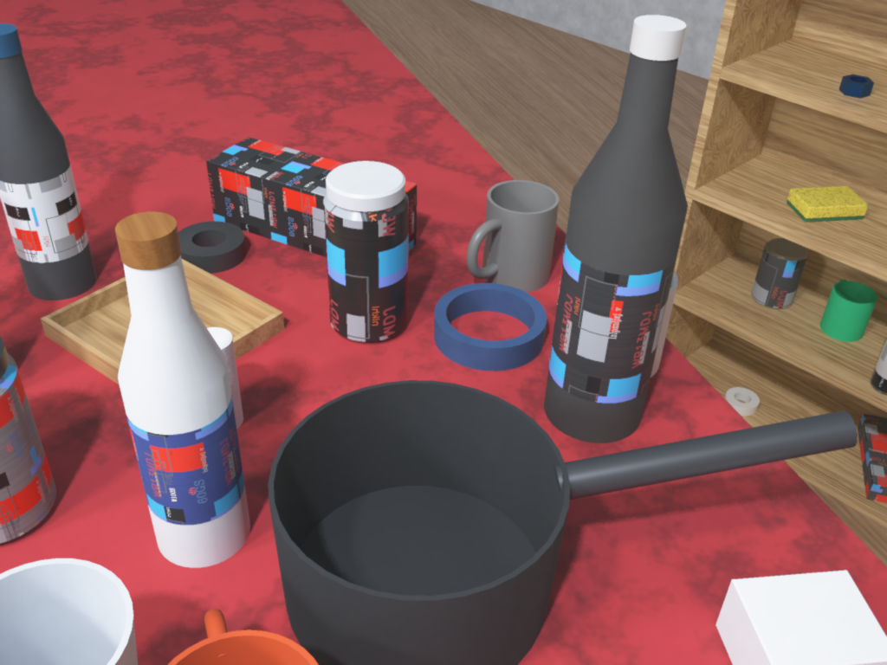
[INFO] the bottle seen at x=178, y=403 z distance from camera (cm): 48.6
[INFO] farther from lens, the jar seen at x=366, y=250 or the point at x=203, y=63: point at x=203, y=63
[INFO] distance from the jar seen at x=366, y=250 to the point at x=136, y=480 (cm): 24.1
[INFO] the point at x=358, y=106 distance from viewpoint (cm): 117.0
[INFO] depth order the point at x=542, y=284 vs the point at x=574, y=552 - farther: point at x=542, y=284
